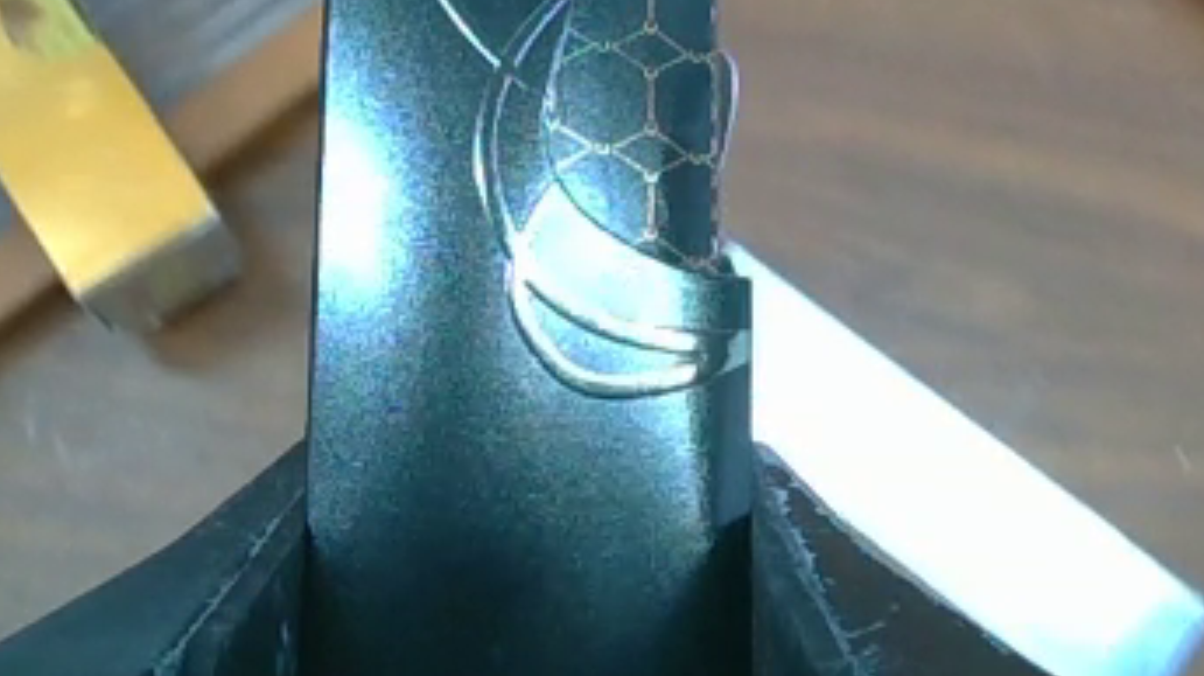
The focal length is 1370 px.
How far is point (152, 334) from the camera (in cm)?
40.1
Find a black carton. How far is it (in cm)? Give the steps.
Pixel: (533, 457)
Opposite edges: (323, 161), (719, 161)
Apparent span = 719 - 323 = 396 px
Real span ~ 3.6 cm
Depth = focal length * real span / apparent span = 1370 * 3.6 / 396 = 12.5 cm
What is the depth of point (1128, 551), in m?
0.379
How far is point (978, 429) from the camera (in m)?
0.383
